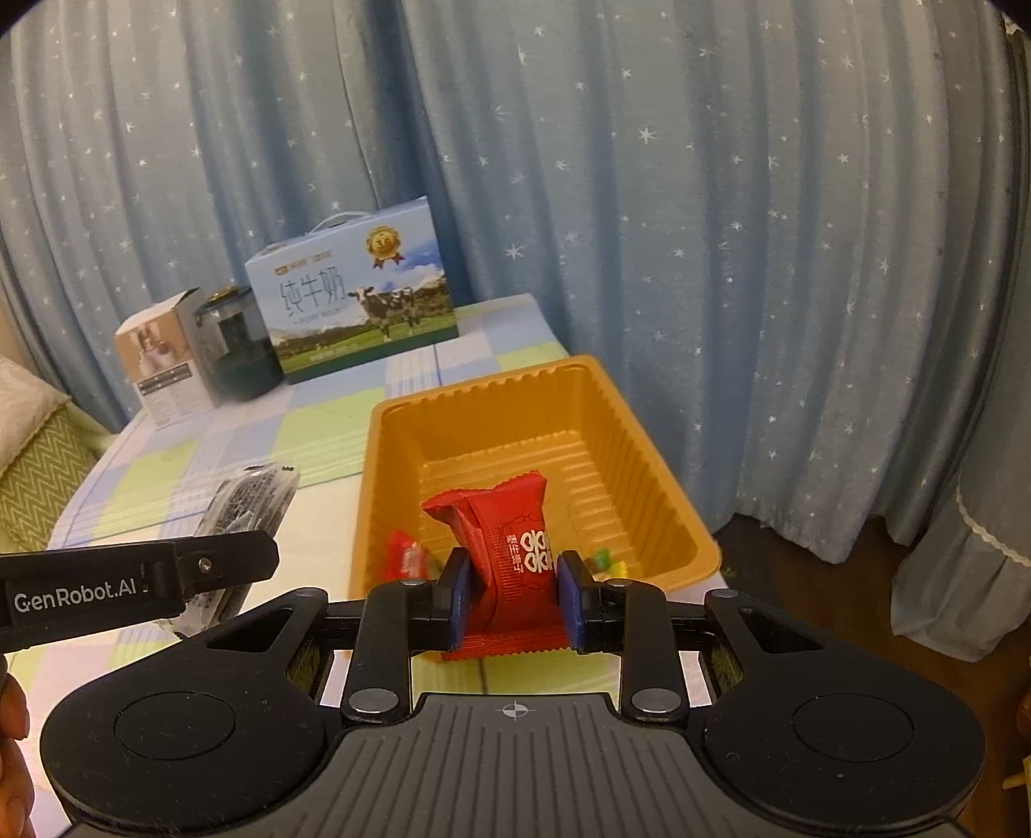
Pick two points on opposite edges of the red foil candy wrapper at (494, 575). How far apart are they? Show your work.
Real span ≈ 4.9 cm
Edge pixels: (483, 490), (505, 653)
Span in pixels = √((505 − 483)² + (653 − 490)²) = 164 px
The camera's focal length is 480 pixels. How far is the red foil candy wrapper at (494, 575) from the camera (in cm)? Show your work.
Depth = focal length × real span ÷ span in pixels = 480 × 4.9 ÷ 164 = 14.3 cm
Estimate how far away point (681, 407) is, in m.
0.941
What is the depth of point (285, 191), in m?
0.786
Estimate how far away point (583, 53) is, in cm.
56.7
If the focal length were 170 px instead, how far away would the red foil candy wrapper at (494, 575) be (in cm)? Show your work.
Depth = focal length × real span ÷ span in pixels = 170 × 4.9 ÷ 164 = 5.1 cm
